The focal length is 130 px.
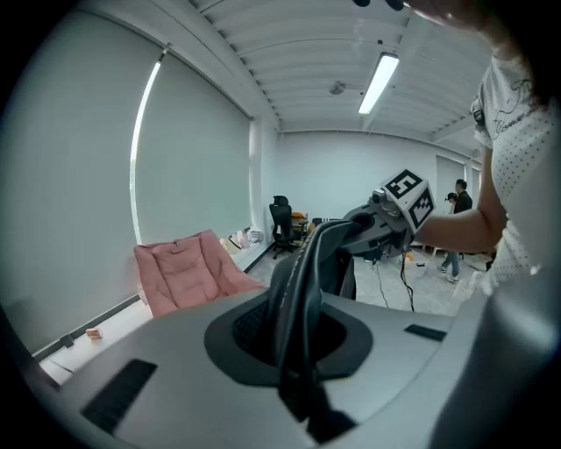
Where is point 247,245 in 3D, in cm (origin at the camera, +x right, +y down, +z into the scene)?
(-52.6, 34.5, 197.5)

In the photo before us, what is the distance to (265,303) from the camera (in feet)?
0.283

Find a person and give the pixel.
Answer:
[458, 231]

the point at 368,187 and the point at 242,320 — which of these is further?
the point at 368,187

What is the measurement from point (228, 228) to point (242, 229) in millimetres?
366

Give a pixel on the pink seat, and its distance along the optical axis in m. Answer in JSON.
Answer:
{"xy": [186, 274], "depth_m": 0.812}

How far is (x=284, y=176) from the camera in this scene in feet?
10.415

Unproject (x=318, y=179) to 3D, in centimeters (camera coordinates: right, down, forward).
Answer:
(88.0, -106.2, 300.4)

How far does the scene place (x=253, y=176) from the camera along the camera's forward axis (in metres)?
2.286

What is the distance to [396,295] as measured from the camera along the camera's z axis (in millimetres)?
1386

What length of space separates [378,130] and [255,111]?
2.812 metres

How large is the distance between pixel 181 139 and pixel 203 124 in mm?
393

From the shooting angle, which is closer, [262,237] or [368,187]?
[262,237]

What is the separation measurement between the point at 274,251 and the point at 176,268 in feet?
6.765

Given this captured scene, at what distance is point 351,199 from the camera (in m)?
2.895

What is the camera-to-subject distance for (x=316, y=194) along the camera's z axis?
3069 mm

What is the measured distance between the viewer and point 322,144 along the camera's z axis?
2845 millimetres

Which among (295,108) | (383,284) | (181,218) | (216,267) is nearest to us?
(216,267)

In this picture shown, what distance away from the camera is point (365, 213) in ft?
0.736
